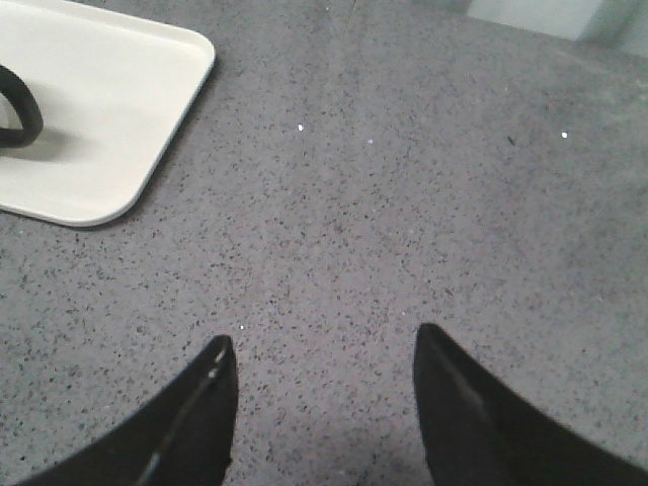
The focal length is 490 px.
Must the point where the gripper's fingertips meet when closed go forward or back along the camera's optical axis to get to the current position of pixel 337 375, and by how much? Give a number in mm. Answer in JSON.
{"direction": "forward", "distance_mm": 168}

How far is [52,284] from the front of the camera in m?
0.30

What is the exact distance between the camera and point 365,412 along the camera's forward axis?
275 mm

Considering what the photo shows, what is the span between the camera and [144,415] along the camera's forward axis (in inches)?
3.16

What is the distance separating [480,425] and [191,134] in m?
0.35

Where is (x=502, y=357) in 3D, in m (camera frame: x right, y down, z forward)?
(0.106, 0.076, 0.302)

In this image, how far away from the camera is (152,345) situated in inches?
11.19

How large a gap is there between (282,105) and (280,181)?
8.5 centimetres

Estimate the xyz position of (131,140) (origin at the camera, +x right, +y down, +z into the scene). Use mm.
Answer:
(-147, -69, 373)

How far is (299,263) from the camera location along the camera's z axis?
32.7cm

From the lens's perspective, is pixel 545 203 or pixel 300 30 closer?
pixel 545 203

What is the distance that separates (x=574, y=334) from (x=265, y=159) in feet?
0.80

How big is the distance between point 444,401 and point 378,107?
0.36 metres

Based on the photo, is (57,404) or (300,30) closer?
(57,404)

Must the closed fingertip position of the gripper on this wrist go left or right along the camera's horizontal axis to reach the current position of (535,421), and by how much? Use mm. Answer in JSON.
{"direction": "right", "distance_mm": 31}

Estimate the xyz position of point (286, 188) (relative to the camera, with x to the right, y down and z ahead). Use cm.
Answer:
(-3.1, -3.2, 36.4)

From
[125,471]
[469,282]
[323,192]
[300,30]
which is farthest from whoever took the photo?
[300,30]

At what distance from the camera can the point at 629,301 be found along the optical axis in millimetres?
336

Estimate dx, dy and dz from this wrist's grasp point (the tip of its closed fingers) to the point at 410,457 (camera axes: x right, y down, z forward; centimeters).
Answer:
(4.3, 8.7, 14.6)

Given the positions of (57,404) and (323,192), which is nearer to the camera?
(57,404)

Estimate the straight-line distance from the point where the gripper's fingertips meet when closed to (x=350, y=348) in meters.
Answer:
0.18

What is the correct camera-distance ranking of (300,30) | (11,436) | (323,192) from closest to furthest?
(11,436)
(323,192)
(300,30)

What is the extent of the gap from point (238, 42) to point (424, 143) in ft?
0.66

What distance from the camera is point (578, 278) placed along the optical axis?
0.34 meters

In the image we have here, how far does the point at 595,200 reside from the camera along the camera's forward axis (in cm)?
38.9

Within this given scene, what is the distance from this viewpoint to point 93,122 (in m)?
0.38

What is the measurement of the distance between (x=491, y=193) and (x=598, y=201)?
0.278 feet
